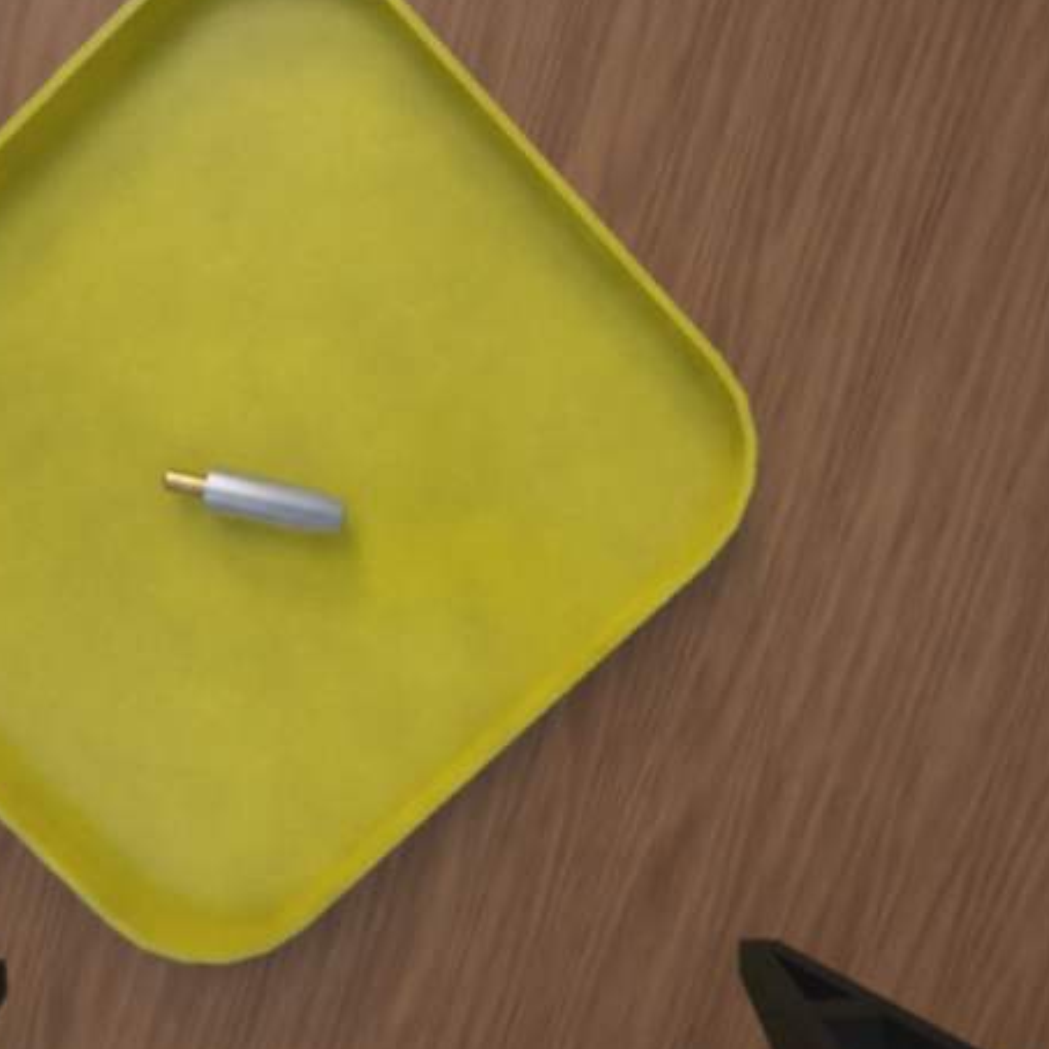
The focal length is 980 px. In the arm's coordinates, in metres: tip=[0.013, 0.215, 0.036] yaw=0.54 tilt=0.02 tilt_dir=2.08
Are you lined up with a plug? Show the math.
Plug: pixel (260, 499)
Where the gripper would land: (411, 672)
Error right in the picture ≈ -0.033 m
Error up in the picture ≈ 0.046 m
Picture right, in the arm's axes = (cos(yaw), sin(yaw)) = (cos(0.54), sin(0.54)) = (0.858, 0.514)
Picture up, in the arm's axes = (-sin(yaw), cos(yaw)) = (-0.514, 0.858)
Move = error right · picture right + error up · picture up = -0.033 · (0.858, 0.514) + 0.046 · (-0.514, 0.858) = (-0.052, 0.023) m
Target = tip + move = (0.013, 0.215) + (-0.052, 0.023) = (-0.039, 0.238) m
Distance to move = √((-0.052)² + 0.023²) = 0.057 m
Lined up (within 0.02 m)? 0.057 ≥ 0.02, so no
